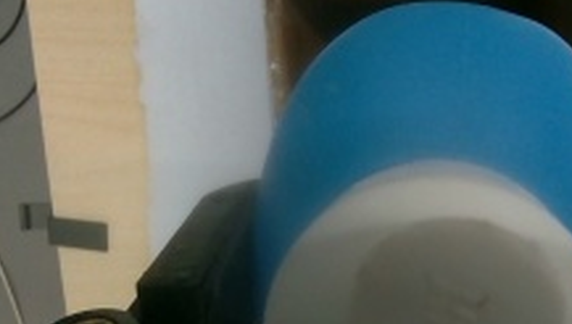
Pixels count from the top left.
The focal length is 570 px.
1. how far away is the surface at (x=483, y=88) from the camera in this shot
roughly 3.1 inches
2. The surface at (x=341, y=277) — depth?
roughly 2.5 inches
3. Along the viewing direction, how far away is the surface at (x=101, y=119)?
roughly 16.2 inches
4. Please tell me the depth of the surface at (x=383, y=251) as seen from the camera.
roughly 2.4 inches
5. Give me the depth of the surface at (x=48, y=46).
roughly 16.1 inches
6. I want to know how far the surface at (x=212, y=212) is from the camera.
roughly 3.8 inches
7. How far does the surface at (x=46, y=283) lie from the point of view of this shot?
roughly 52.9 inches
